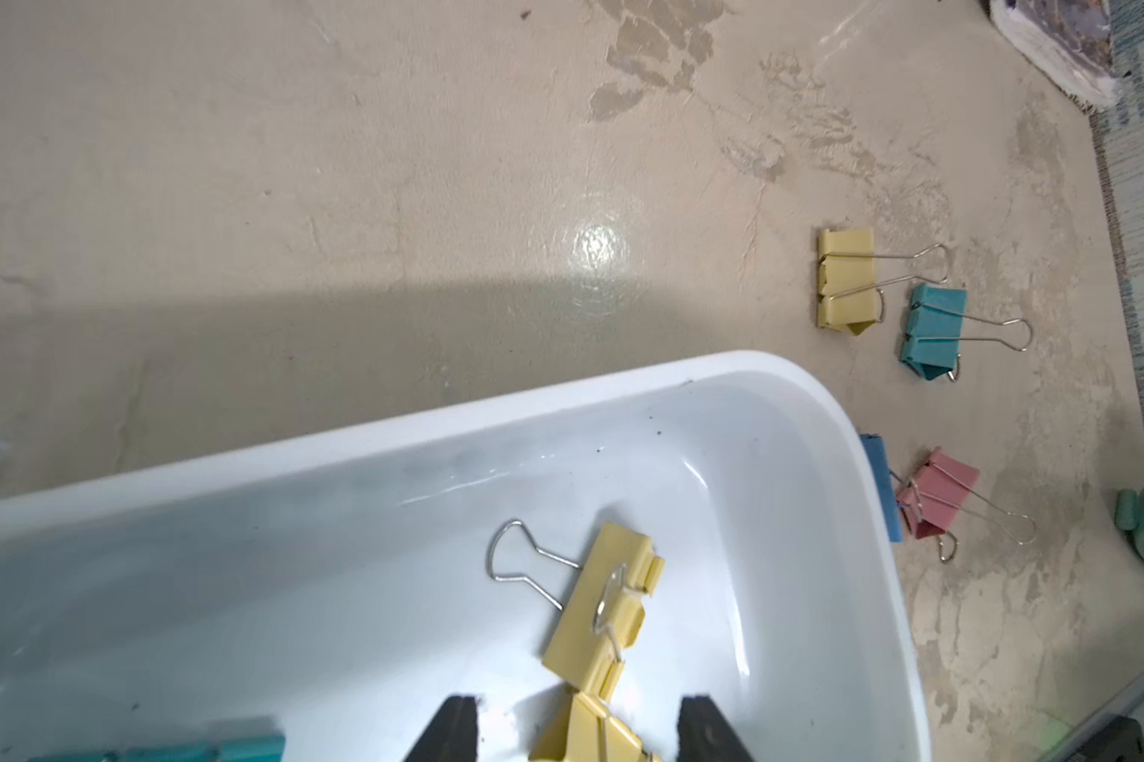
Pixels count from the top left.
(1) What's your best estimate of how long the pink clip is?
Solution: 5 centimetres.
(2) What's the depth of the pink clip in this frame?
Solution: 29 centimetres.
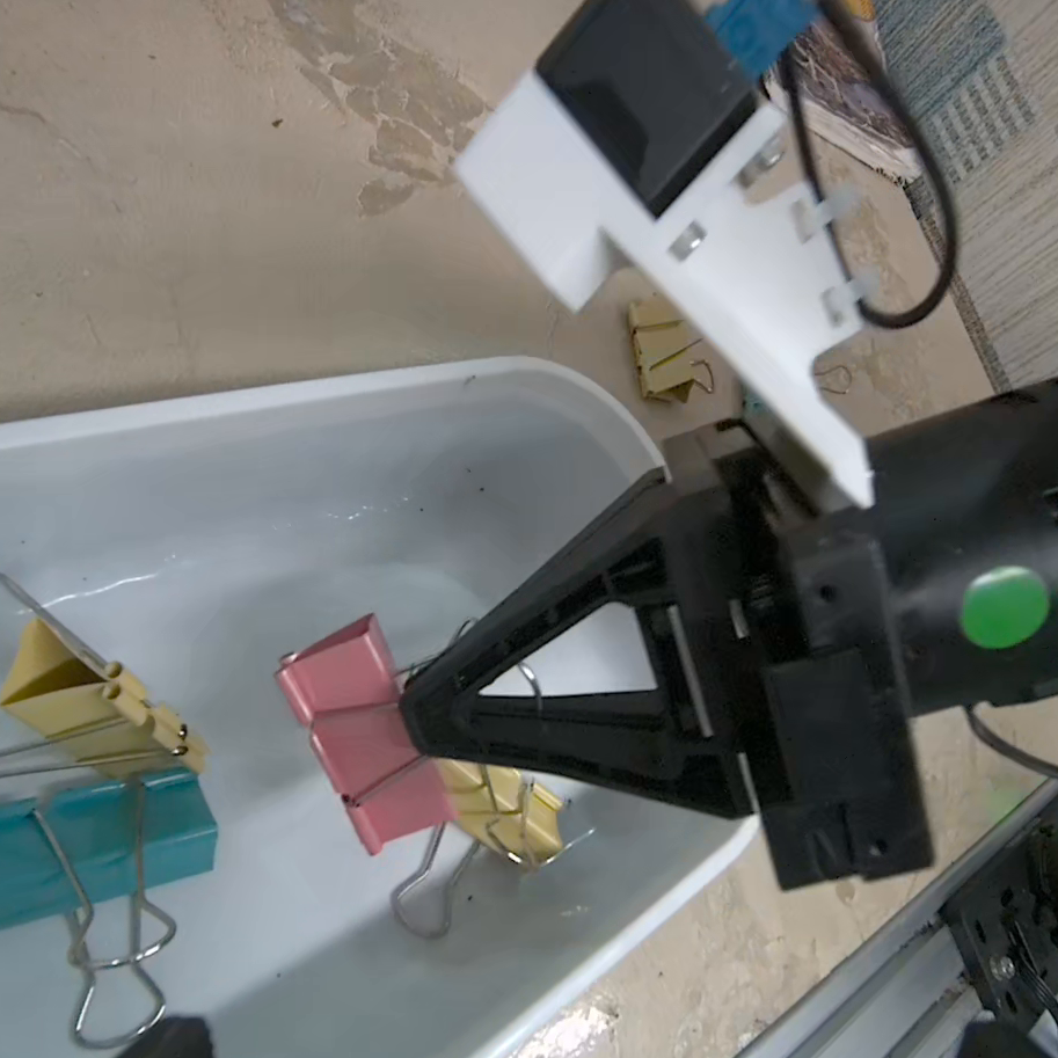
(3) What's the depth of the pink clip in this frame?
Solution: 18 centimetres.
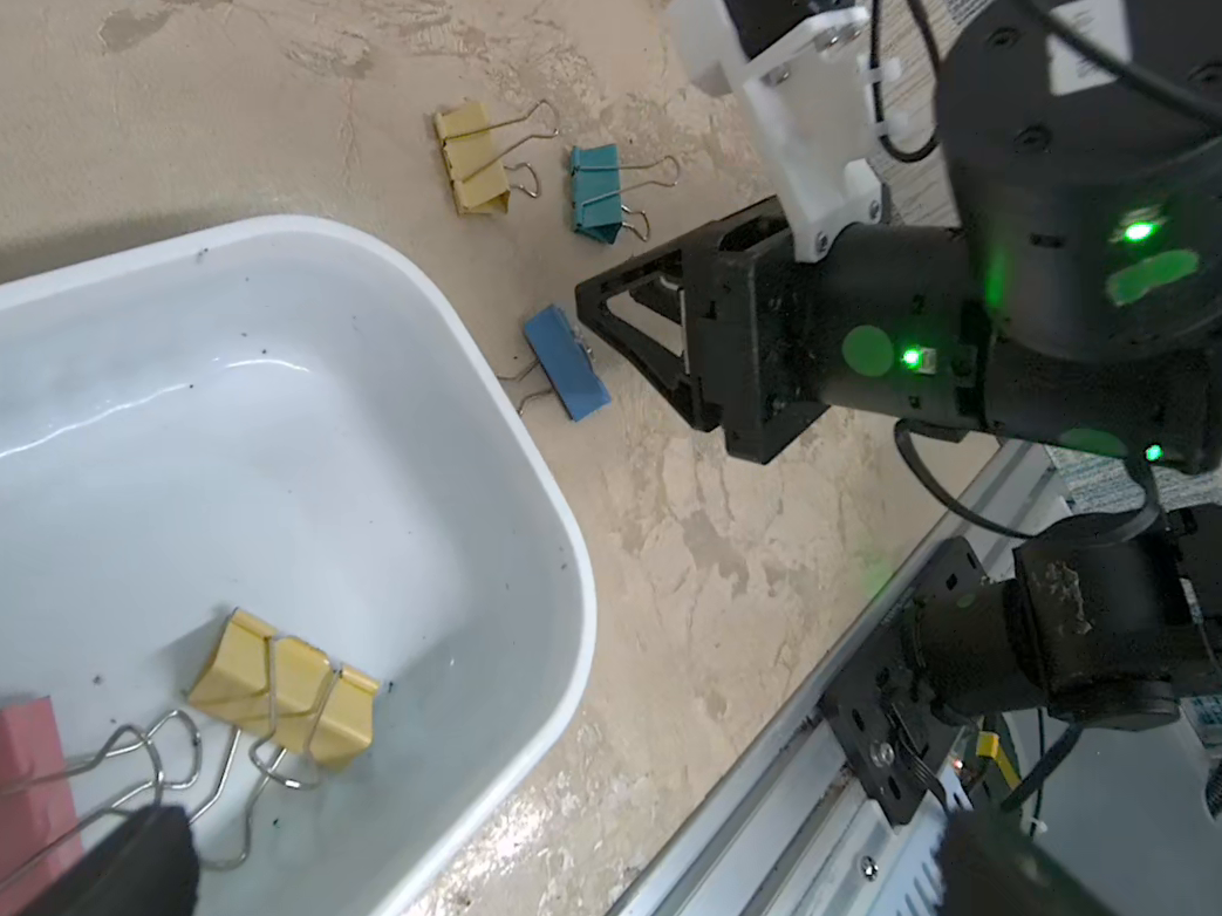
(4) What's the depth of the yellow clip at [334, 738] in this frame?
Solution: 23 centimetres.
